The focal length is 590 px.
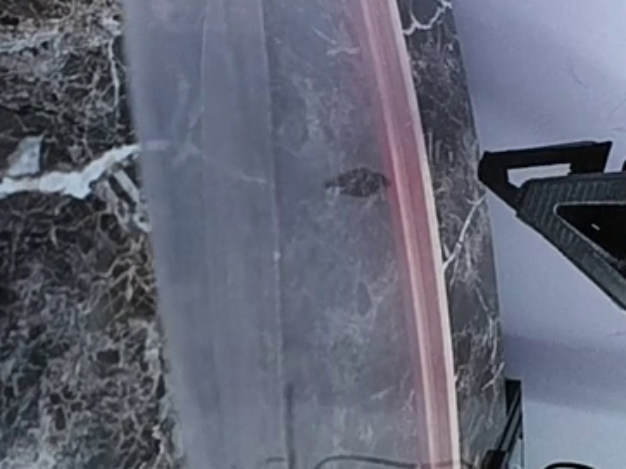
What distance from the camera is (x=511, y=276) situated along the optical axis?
616 mm

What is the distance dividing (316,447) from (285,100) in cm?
14.5

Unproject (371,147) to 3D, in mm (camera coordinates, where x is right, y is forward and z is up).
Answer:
(31, 308, 45)

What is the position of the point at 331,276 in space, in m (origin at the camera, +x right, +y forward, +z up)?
(0.008, 0.260, -0.018)

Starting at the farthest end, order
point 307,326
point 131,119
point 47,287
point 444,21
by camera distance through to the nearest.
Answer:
point 444,21 → point 307,326 → point 131,119 → point 47,287

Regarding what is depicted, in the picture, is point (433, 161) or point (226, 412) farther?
point (433, 161)

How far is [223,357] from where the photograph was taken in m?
0.192

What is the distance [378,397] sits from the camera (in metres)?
0.297

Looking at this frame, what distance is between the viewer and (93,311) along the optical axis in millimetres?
147

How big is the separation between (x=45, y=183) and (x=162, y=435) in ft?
0.268

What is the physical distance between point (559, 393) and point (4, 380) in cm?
63.6

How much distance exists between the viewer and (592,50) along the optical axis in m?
0.518

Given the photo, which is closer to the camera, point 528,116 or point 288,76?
point 288,76

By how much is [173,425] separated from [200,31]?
0.130m

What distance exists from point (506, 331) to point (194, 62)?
0.542 meters

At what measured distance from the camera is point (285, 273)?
22.8 cm

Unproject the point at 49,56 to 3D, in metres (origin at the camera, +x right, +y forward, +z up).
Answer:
(-0.068, 0.138, 0.047)

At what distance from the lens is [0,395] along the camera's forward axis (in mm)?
120

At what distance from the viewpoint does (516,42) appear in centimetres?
55.0

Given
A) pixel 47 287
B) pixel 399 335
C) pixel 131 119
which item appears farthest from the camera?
pixel 399 335

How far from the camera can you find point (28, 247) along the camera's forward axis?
0.131 metres

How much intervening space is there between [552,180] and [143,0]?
0.566 feet

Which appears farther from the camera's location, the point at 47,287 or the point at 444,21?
the point at 444,21
